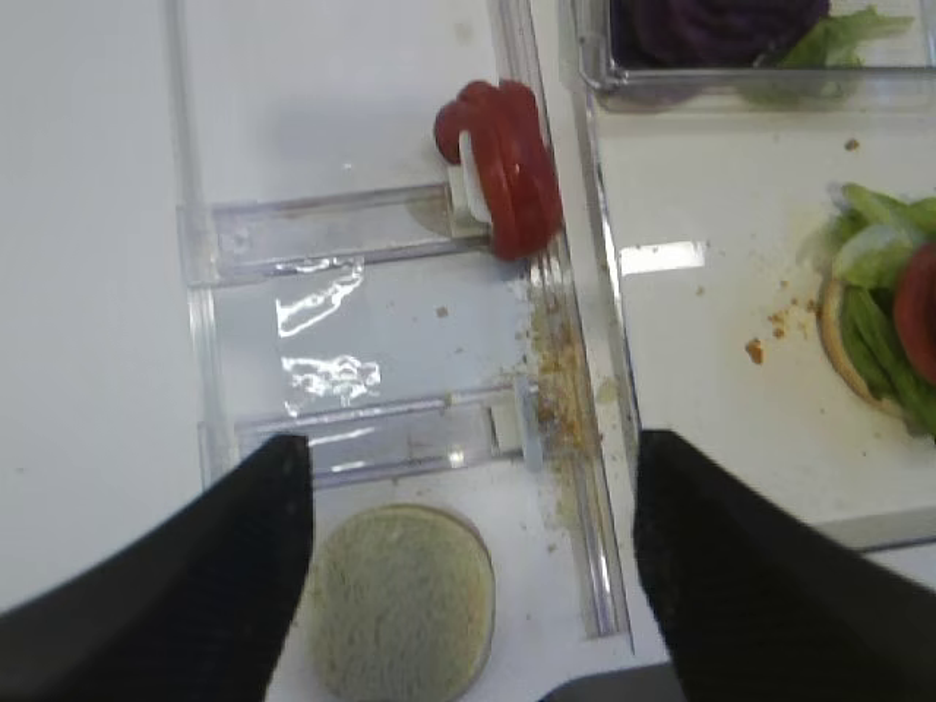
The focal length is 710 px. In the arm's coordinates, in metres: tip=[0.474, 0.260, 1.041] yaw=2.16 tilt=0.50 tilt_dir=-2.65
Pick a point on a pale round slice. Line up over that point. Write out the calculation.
Pale round slice: at (398, 601)
Where the gripper would land: (444, 436)
Error right in the image ≈ -0.021 m
Error up in the image ≈ -0.071 m
Image right, in the arm's axes = (cos(yaw), sin(yaw)) = (cos(2.16), sin(2.16)) = (-0.556, 0.831)
Image up, in the arm's axes = (-sin(yaw), cos(yaw)) = (-0.831, -0.556)
Move = error right × image right + error up × image up = -0.021 × (-0.556, 0.831) + (-0.071) × (-0.831, -0.556) = (0.071, 0.022) m
New position = tip + move = (0.474, 0.260) + (0.071, 0.022) = (0.545, 0.282) m
Length of the move = √(0.071² + 0.022²) = 0.074 m
Lined up before moving (within 0.02 m)? 0.074 ≥ 0.02, so no
